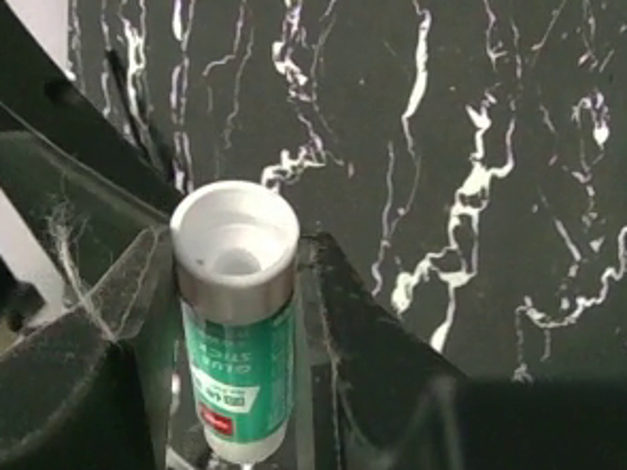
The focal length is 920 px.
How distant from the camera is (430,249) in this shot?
419 millimetres

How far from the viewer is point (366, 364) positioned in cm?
9.0

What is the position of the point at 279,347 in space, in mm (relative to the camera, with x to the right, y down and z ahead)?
(-6, 19, 159)

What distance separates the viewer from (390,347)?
0.310 feet

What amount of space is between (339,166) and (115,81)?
8.85 inches

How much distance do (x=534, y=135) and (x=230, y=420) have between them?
227mm

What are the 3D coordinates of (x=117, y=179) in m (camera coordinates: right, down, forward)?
(-0.041, -0.012, 0.193)

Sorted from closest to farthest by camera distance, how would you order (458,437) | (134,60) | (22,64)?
(458,437) < (22,64) < (134,60)

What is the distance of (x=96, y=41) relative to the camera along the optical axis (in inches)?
24.72

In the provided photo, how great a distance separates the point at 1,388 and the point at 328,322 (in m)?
0.035

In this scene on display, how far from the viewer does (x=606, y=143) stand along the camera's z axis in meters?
0.341

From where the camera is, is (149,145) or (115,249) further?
(149,145)

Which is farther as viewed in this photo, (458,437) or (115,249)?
(115,249)

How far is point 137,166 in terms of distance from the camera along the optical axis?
0.647 ft

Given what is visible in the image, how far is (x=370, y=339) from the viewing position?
97 mm

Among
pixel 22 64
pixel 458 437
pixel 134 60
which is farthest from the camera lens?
pixel 134 60

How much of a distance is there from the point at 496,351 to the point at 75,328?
12.56 inches

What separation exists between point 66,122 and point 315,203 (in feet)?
0.935

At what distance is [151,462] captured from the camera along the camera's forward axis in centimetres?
12.4

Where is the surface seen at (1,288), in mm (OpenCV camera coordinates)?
(-76, 13, 223)

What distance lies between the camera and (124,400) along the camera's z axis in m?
0.100

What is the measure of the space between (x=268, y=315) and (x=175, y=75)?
16.98 inches

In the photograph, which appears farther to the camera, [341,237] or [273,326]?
[341,237]
